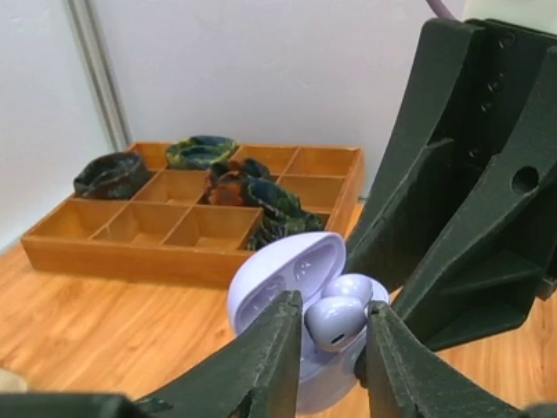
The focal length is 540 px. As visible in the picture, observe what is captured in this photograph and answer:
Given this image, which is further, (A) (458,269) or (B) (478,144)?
(B) (478,144)

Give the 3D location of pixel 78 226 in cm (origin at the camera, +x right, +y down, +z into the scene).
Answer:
(-24.9, 2.3, 70.0)

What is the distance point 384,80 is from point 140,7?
1.185ft

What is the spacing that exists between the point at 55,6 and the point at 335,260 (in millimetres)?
758

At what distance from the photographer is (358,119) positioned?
2.464ft

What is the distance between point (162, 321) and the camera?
1.807 ft

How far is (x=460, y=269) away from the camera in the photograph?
0.549ft

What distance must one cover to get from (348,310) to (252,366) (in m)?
0.06

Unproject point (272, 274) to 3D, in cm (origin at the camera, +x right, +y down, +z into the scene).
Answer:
(-0.1, 1.9, 15.5)

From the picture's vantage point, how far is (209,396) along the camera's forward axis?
0.257ft

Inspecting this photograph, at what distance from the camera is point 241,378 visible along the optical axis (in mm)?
87

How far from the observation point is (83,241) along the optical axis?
61.0 centimetres

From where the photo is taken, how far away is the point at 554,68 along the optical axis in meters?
0.16

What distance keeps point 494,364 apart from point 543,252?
0.985 ft

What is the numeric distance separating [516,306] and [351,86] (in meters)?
0.57

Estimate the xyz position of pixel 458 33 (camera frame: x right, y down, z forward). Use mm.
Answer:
(62, -61, 185)

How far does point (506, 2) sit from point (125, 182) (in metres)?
0.57

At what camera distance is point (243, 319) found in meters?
0.15

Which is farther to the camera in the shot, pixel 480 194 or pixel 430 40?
pixel 430 40

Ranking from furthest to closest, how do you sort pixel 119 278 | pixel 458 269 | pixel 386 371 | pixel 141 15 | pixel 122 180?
pixel 141 15 → pixel 122 180 → pixel 119 278 → pixel 458 269 → pixel 386 371

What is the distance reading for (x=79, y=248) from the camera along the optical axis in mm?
613

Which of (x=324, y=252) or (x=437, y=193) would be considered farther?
(x=437, y=193)

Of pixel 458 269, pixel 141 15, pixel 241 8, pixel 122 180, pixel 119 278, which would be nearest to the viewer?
pixel 458 269
